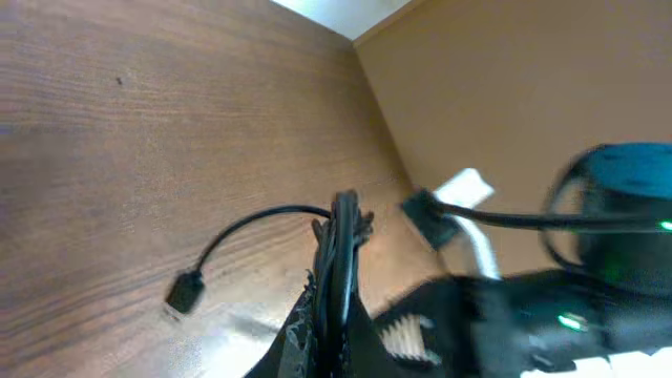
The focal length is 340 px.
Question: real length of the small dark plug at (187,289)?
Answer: I make the small dark plug at (187,289) about 38 millimetres.

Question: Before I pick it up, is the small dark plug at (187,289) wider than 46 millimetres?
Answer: No

